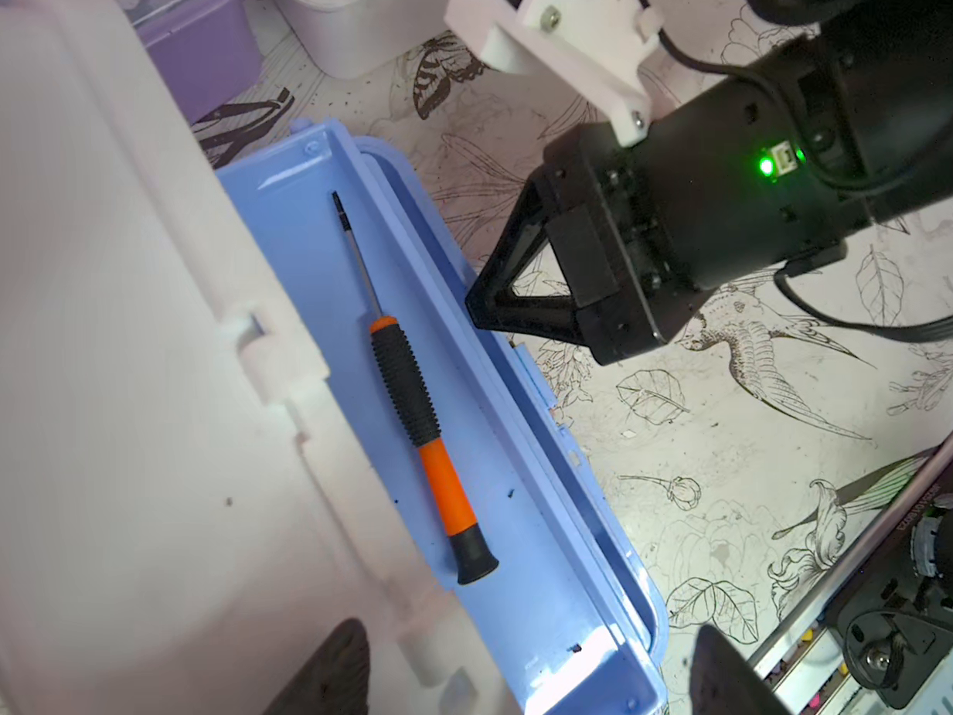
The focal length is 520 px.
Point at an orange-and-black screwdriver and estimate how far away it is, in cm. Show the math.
Pixel: (424, 418)
Edges: (335, 192), (480, 578)
Apparent size = sqrt((480 - 335)^2 + (578 - 192)^2) = 412 px
Physical size: about 20.7 cm
Distance from the camera = focal length * physical size / apparent size = 520 * 20.7 / 412 = 26.1 cm
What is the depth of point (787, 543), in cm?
33.9
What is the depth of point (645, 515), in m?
0.32
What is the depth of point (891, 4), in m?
0.12
